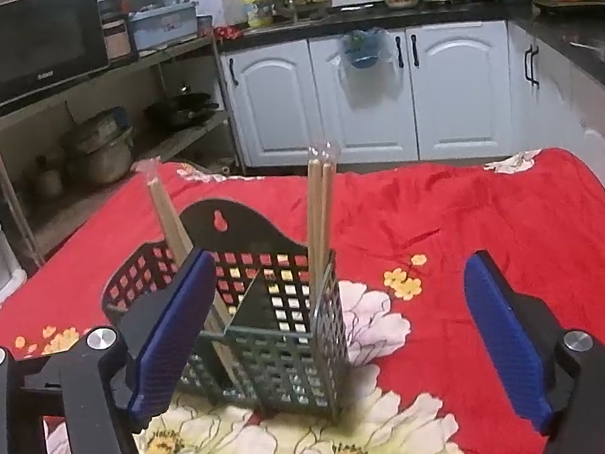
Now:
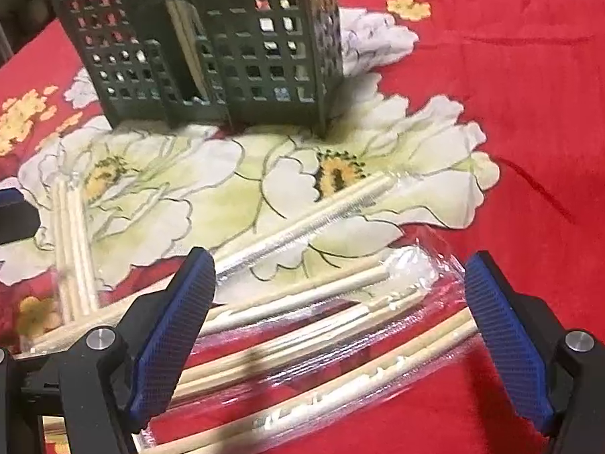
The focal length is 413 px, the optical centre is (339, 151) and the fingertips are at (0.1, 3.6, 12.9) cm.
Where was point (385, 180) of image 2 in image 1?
out of view
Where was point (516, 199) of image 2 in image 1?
out of view
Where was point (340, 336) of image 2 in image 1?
out of view
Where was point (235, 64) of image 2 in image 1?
[265, 381]
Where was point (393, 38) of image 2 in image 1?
[389, 332]
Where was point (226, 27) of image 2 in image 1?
[257, 361]
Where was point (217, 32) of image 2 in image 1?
[250, 364]
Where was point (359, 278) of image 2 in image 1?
out of view
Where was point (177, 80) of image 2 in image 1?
[215, 376]
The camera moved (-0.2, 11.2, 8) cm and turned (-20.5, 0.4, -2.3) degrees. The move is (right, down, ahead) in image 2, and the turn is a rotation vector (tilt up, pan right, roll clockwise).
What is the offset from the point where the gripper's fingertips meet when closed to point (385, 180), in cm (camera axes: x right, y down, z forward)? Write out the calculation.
Same point in image 1: out of view, so can't triangulate
Depth ≈ 20.2 cm
Right of the camera = (x - centre x) · depth / focal length = (385 - 339) · 20.2 / 413 = 2.2 cm
Down from the camera = (y - centre y) · depth / focal length = (180 - 151) · 20.2 / 413 = 1.4 cm
From the fingertips = (right, down, depth) - fingertips = (2.2, 1.4, 20.2) - (0.1, 3.6, 12.9) = (2.1, -2.2, 7.3) cm
Would closing now pinch that exact spot? no
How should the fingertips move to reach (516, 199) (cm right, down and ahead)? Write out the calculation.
Same point in image 1: out of view, so can't triangulate
Depth ≈ 18.0 cm
Right of the camera ≈ 8.3 cm
Down from the camera ≈ 2.3 cm
From the fingertips = (right, down, depth) - fingertips = (8.3, 2.3, 18.0) - (0.1, 3.6, 12.9) = (8.2, -1.3, 5.1) cm
Would closing now pinch that exact spot? no
